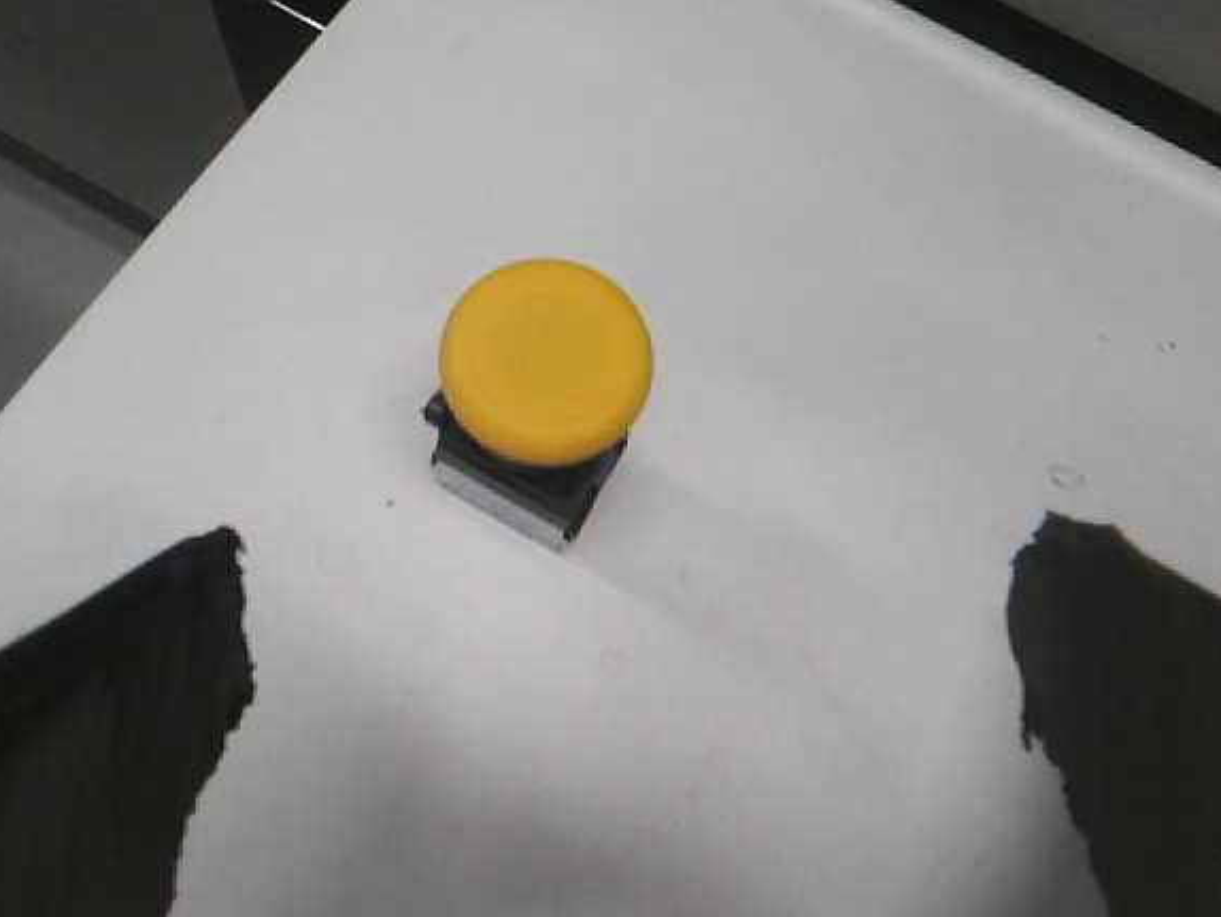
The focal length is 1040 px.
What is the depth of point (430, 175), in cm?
27.8
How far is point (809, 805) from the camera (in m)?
0.233
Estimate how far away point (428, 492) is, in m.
0.247
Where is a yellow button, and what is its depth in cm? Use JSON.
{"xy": [545, 347], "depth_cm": 18.4}
